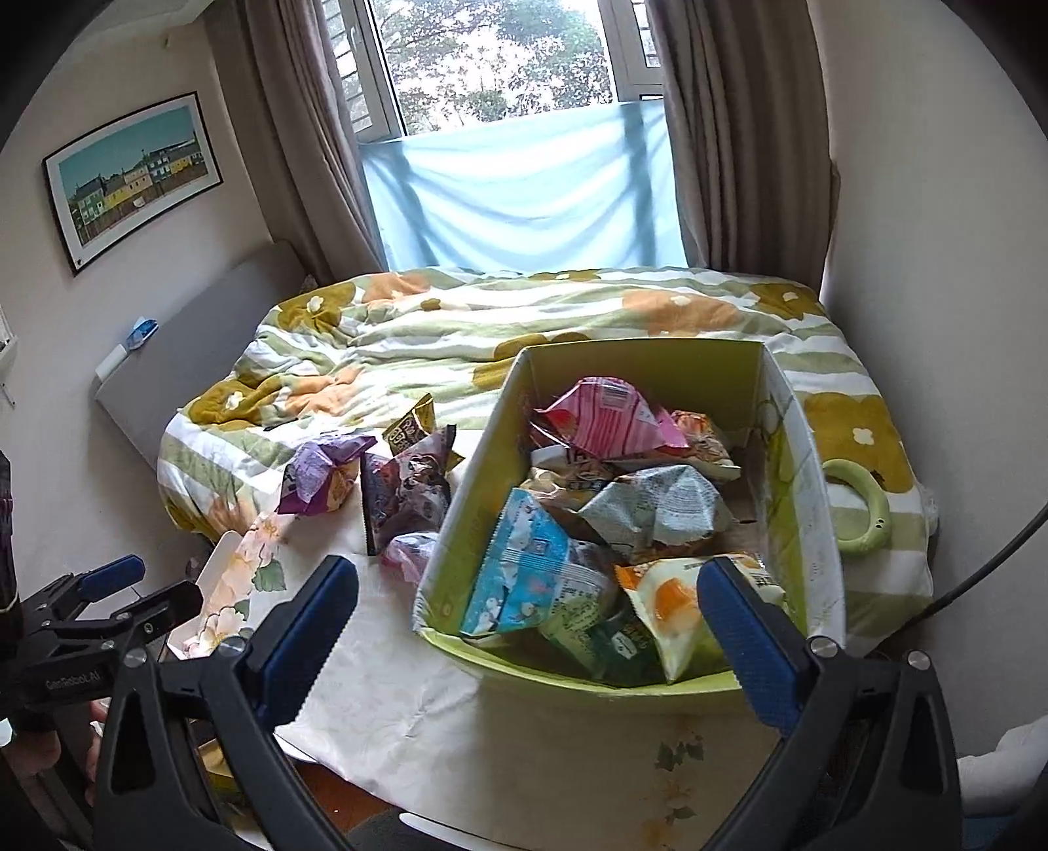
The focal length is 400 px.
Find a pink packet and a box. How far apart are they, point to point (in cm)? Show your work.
Pink packet: at (606, 417), depth: about 32.2 cm
Box: at (726, 380), depth: about 36.1 cm
Difference in the image plane: about 14.1 cm
Depth difference = 36.1 - 32.2 = 3.9 cm
Distance = sqrt(difference in the image plane^2 + depth difference^2) = sqrt(14.1^2 + 3.9^2) = 14.6 cm
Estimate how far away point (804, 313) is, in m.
0.840
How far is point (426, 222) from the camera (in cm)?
143.9
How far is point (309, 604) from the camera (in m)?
0.085
